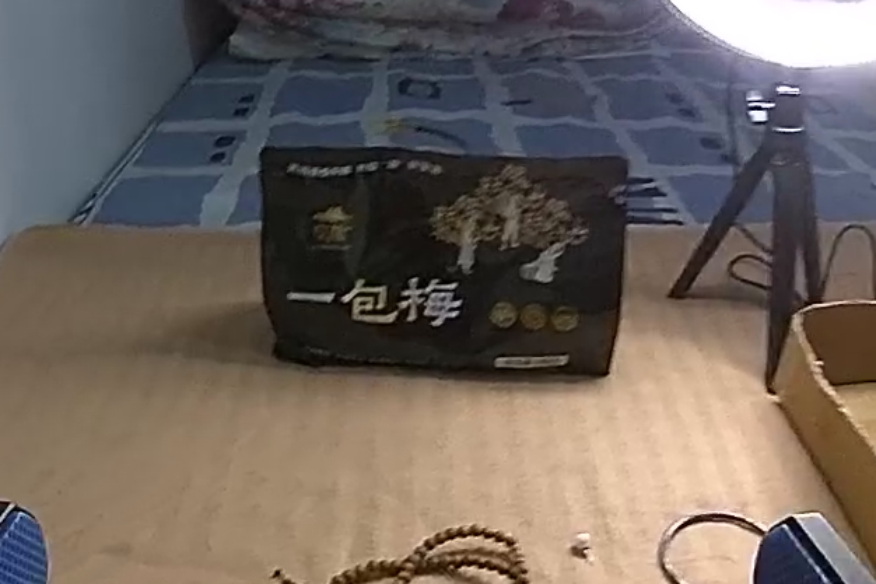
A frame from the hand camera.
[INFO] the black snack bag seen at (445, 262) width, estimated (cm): 14.1
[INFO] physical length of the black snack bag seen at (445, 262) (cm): 23.3
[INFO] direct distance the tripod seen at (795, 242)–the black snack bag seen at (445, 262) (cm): 24.2
